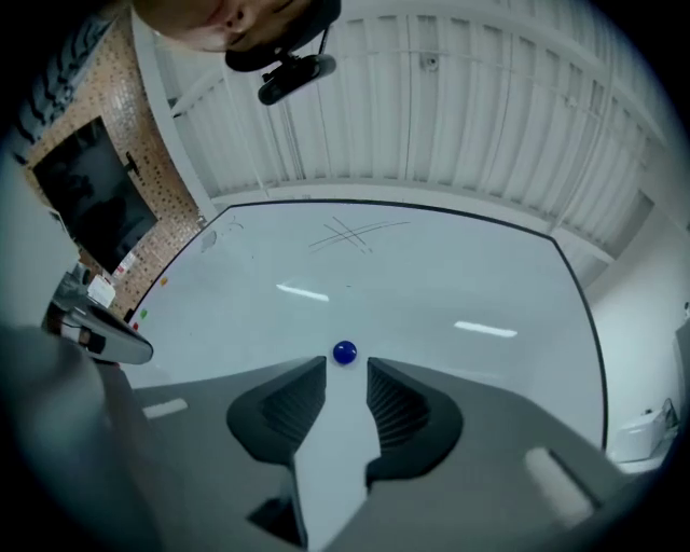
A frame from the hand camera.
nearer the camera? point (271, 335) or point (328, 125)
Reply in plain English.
Point (271, 335).

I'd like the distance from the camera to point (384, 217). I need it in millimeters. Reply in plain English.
Estimated at 382 millimetres.

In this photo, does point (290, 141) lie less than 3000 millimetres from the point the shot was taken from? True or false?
True

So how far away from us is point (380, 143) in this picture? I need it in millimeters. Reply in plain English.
The camera is 1237 millimetres from point (380, 143).

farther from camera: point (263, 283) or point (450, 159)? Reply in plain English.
point (450, 159)

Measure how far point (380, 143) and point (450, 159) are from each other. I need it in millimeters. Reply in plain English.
I'd say 663 millimetres.

